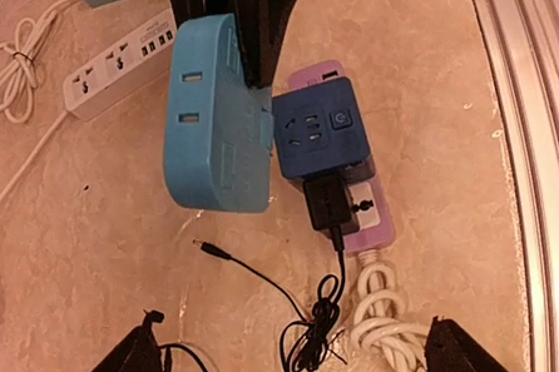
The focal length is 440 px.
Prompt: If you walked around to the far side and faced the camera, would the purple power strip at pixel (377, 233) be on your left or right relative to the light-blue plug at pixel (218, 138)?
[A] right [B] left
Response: [B]

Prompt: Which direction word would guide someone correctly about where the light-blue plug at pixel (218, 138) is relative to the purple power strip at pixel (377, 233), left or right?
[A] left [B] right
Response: [A]

